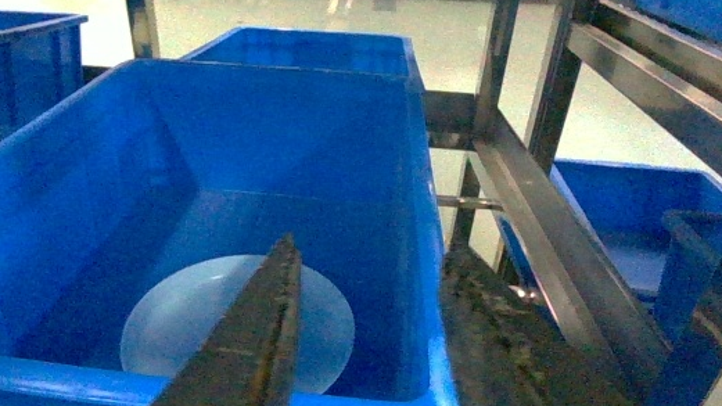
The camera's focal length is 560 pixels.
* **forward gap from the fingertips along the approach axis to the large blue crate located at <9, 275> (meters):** 0.232
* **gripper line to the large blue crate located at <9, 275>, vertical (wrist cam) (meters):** down: 0.241
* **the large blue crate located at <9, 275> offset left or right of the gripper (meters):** left: 0.250
